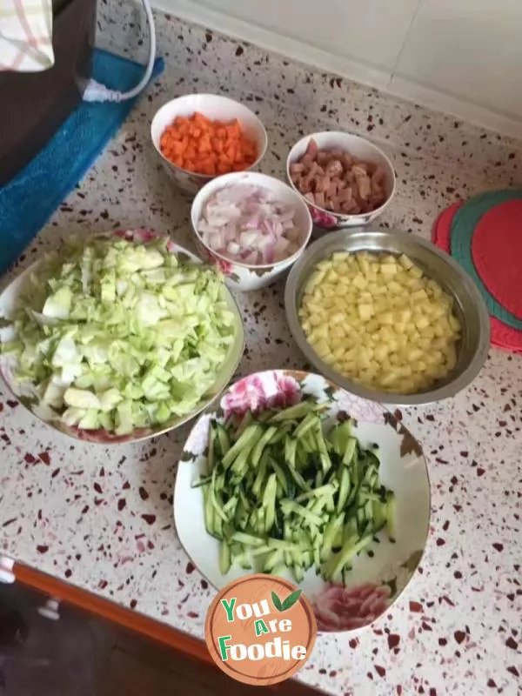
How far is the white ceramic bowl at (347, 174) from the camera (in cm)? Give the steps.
Edge pixels: (287, 180), (395, 180)
Physical span ~ 16.3 cm
Span in the image = 395 - 287 = 108 px
Focal length ~ 650 px
Depth = focal length * physical span / span in the image = 650 * 16.3 / 108 = 98.1 cm
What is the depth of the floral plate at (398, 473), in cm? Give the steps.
Edge pixels: (320, 375), (320, 632)
Physical span ~ 28.7 cm
Span in the image = 632 - 375 = 257 px
Depth = focal length * physical span / span in the image = 650 * 28.7 / 257 = 72.6 cm
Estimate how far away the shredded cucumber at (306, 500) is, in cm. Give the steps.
Edge pixels: (201, 494), (393, 494)
Physical span ~ 21.1 cm
Span in the image = 393 - 201 = 192 px
Depth = focal length * physical span / span in the image = 650 * 21.1 / 192 = 71.4 cm
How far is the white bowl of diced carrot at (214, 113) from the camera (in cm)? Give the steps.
Edge pixels: (159, 156), (256, 115)
Physical span ~ 15.7 cm
Span in the image = sqrt((256 - 159)**2 + (156 - 115)**2) = 105 px
Depth = focal length * physical span / span in the image = 650 * 15.7 / 105 = 97.2 cm
